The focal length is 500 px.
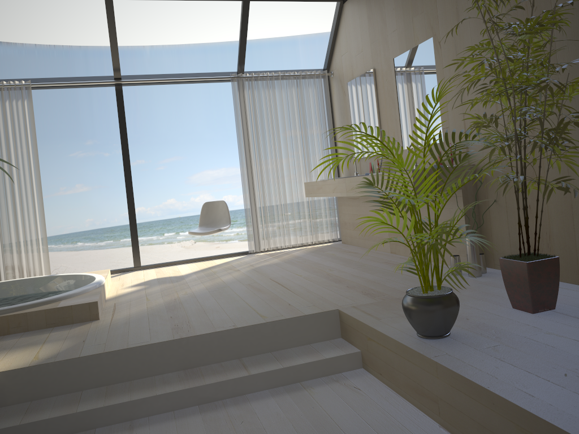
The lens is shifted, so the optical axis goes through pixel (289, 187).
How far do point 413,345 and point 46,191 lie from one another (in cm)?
1421

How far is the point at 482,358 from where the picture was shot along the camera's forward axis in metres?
1.98

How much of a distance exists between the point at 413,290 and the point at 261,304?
4.04 feet

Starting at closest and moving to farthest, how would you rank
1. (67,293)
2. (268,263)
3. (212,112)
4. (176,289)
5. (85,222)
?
(67,293), (176,289), (268,263), (85,222), (212,112)

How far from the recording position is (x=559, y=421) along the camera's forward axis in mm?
1448

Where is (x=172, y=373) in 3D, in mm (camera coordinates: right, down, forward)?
(-623, 992, 2657)

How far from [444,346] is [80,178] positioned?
14347 millimetres

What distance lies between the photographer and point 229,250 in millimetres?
15945

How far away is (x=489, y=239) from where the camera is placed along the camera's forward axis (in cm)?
367

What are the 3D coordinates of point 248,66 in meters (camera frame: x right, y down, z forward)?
(-1.31, -3.85, 16.05)

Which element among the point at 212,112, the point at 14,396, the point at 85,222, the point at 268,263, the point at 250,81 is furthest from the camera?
the point at 212,112

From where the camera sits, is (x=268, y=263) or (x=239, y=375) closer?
(x=239, y=375)

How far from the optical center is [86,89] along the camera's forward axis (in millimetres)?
14928

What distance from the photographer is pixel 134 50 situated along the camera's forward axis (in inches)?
608

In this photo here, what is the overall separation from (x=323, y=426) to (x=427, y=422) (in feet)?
1.41

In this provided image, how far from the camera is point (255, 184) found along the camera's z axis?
19.1 ft

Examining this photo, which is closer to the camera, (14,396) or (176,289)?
(14,396)

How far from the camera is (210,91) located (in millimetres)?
15909

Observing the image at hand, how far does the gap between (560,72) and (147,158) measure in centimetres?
1390

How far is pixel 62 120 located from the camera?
14.6m

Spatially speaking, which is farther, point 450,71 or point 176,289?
point 176,289

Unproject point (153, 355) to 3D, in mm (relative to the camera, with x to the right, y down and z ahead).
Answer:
(-720, 892, 2652)

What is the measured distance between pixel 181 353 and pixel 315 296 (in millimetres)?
1024
